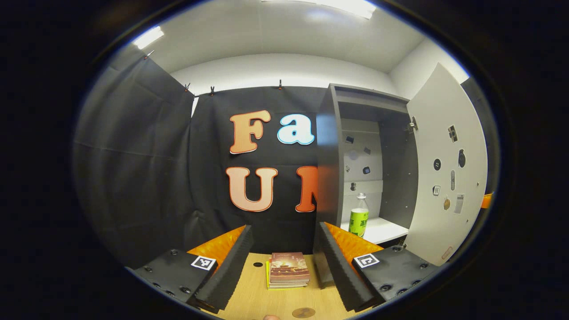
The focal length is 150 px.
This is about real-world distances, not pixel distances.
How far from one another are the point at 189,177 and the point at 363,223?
103.0 centimetres

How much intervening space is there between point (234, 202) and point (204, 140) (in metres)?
0.555

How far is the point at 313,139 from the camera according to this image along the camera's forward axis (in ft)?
2.858

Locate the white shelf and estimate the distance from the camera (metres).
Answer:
(384, 230), 0.443 metres

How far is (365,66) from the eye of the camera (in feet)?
4.675

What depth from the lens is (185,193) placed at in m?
0.760

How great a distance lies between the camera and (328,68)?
141.3 centimetres

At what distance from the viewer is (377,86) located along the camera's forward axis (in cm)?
136.5

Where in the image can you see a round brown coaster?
(304, 313)

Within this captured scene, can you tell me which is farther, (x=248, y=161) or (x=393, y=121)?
(x=248, y=161)

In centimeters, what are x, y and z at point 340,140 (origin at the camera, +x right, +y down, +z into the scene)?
(16.2, -6.9, 37.7)

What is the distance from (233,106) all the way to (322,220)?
102.3 centimetres

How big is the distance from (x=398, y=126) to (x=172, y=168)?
1276 mm

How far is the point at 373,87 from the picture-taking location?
1360mm

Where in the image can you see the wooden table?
(255,298)

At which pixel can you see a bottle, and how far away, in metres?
[358,218], 0.389 metres

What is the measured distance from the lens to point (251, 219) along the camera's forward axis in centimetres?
84.7

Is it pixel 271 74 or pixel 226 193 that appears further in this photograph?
pixel 271 74

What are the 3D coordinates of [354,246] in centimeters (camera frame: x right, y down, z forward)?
(6.0, 8.1, 8.8)

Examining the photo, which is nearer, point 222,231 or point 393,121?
point 393,121

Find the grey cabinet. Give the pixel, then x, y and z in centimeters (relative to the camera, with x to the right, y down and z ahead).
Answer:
[328,155], at (16.2, -2.4, 49.9)

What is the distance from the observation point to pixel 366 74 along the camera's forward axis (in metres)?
1.393
